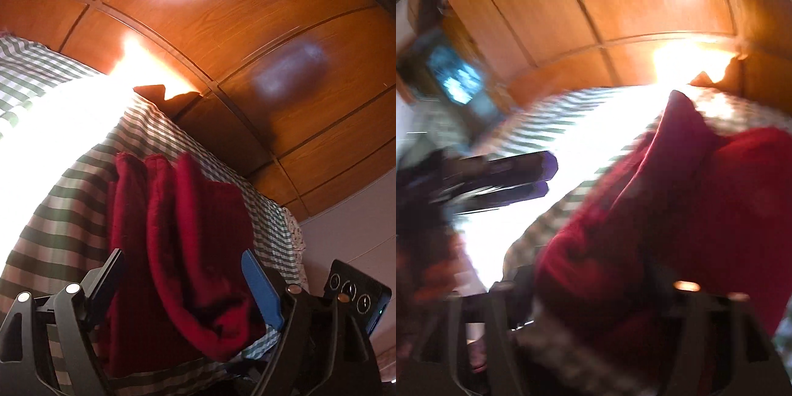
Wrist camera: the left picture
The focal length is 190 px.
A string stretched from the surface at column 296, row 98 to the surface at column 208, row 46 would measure 34.1 centimeters.
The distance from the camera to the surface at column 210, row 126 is 60.6 centimeters.
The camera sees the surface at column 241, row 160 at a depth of 73.0 centimeters.
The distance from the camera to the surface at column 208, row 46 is 40.0 centimeters.
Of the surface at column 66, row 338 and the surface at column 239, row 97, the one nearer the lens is the surface at column 66, row 338.
